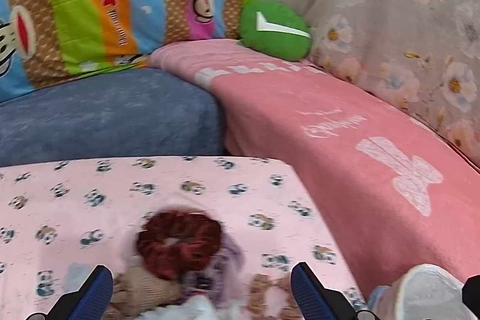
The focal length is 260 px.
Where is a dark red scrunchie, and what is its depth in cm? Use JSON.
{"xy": [176, 242], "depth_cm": 23.6}
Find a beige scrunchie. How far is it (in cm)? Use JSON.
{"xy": [289, 315], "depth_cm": 24.2}
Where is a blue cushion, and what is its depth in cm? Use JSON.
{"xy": [130, 113], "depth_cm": 60.1}
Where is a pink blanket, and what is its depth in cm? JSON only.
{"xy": [400, 201], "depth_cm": 35.6}
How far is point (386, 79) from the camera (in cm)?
75.3
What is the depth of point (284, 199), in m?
0.392
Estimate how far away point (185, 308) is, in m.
0.221
